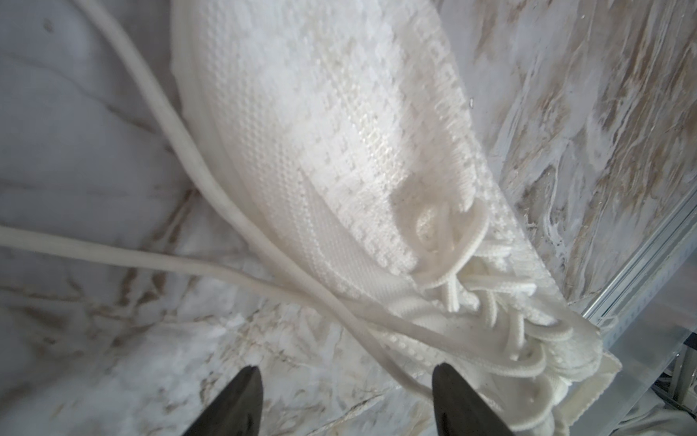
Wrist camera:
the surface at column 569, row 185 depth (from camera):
180 millimeters
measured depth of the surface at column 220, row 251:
98 millimeters
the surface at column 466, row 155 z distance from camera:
77 millimeters
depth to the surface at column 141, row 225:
85 millimeters
